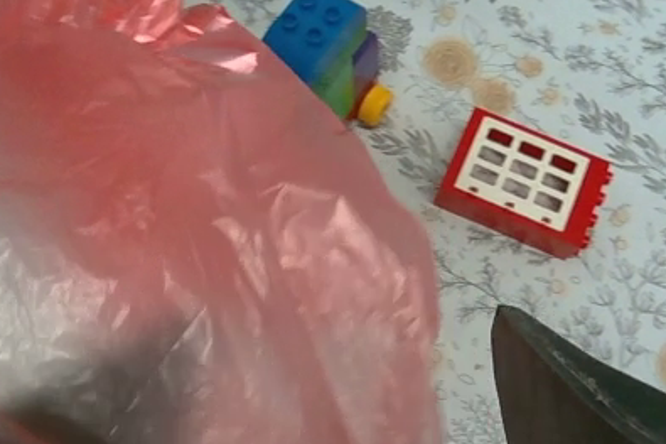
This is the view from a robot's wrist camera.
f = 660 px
lateral delta fingertips to the small red box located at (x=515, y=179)
In millimetres, please.
103 right
Measured only along the gripper's pointing direction, how far away from the fingertips is the small red box? In millimetres, please. Digits only.
218
